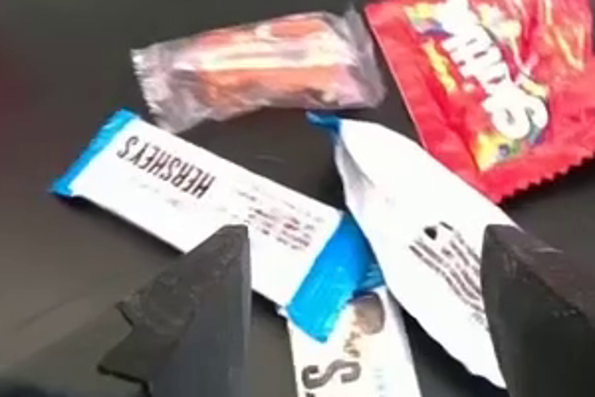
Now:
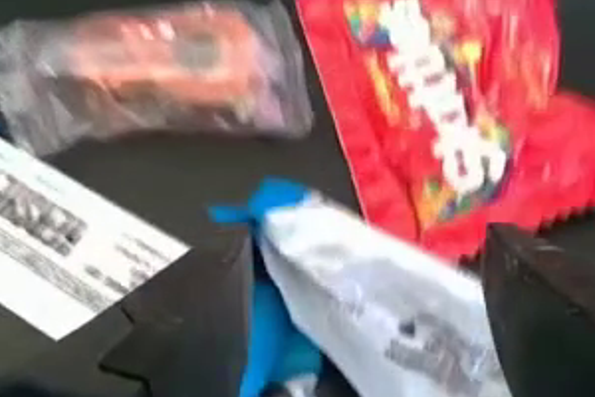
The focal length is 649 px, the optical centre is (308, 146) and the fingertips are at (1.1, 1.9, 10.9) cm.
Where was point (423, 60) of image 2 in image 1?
[472, 40]
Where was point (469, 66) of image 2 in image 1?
[511, 42]
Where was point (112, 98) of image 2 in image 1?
[227, 89]
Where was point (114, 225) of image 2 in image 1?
[233, 176]
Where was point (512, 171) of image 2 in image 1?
[554, 120]
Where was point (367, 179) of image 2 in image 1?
[431, 136]
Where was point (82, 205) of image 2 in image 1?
[208, 164]
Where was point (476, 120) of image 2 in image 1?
[520, 82]
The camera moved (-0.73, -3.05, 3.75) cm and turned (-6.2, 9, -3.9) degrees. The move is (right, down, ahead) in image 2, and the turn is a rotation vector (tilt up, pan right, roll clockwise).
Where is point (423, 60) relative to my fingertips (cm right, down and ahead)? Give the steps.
Same point in image 1: (472, 40)
Lens distortion: small
Corrected for the turn = (472, 40) rotated by (6.2, -9, 3.9) degrees = (378, -22)
Shift in y = -22 - 60 = -82 px
Pixels from centre = -22 - 146 = -168 px
Depth = (focal length * move down - pixels from centre * move ahead) / shift = (649 * (-3.05) - (-168) * 3.75) / (-82) = (-1979.45 - (-630)) / (-82) = -1349.45 / (-82) = 16.5 cm
Right of the camera = (x - centre x) * depth / focal length = (423 - 308) * 16.5 / 649 = 2.9 cm
Down from the camera = (y - centre y) * depth / focal length = (60 - 146) * 16.5 / 649 = -2.2 cm
From the fingertips = (right, down, depth) - fingertips = (2.9, -2.2, 16.5) - (1.1, 1.9, 10.9) = (1.8, -4.1, 5.6) cm
Between the fingers? no
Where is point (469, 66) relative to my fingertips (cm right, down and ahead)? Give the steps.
Same point in image 1: (511, 42)
Lens distortion: small
Corrected for the turn = (511, 42) rotated by (6.2, -9, 3.9) degrees = (415, -16)
Shift in y = -16 - 66 = -82 px
Pixels from centre = -16 - 146 = -162 px
Depth = (focal length * move down - pixels from centre * move ahead) / shift = (649 * (-3.05) - (-162) * 3.75) / (-82) = (-1979.45 - (-607.5)) / (-82) = -1371.95 / (-82) = 16.7 cm
Right of the camera = (x - centre x) * depth / focal length = (469 - 308) * 16.7 / 649 = 4.1 cm
Down from the camera = (y - centre y) * depth / focal length = (66 - 146) * 16.7 / 649 = -2.1 cm
From the fingertips = (right, down, depth) - fingertips = (4.1, -2.1, 16.7) - (1.1, 1.9, 10.9) = (3.0, -4.0, 5.8) cm
Between the fingers? no
